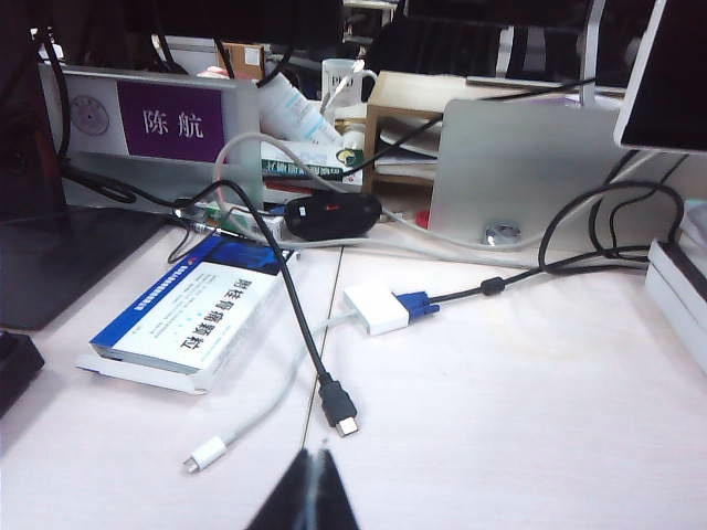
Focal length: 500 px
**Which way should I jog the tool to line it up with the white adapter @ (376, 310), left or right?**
Right.

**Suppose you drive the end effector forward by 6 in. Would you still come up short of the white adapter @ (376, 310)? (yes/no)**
Yes.

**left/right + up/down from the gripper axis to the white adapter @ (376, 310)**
0.7 in right, 6.6 in down.

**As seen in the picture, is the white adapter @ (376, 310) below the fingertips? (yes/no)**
No.

